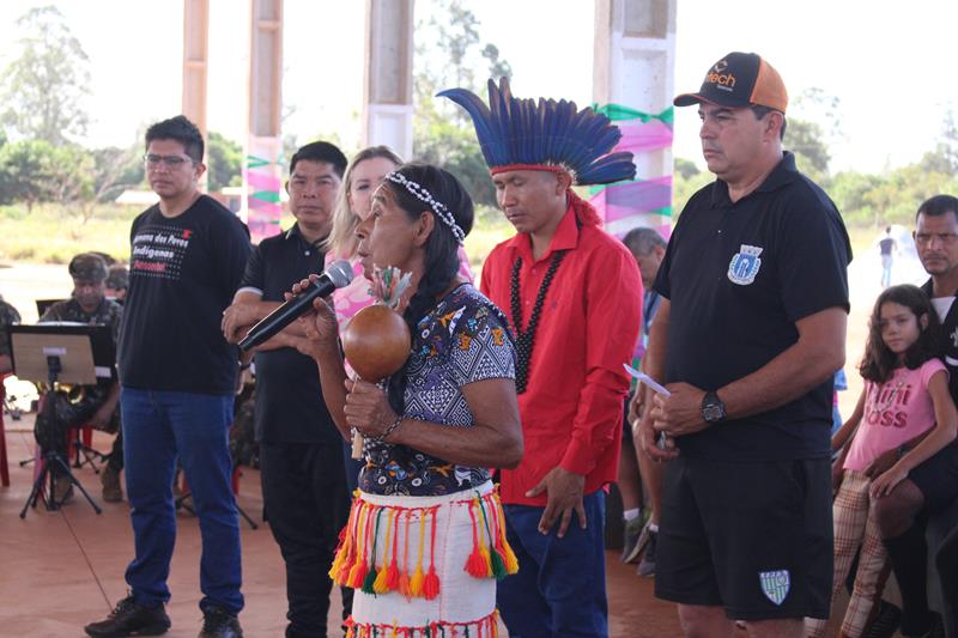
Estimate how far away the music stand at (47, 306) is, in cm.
1030.5
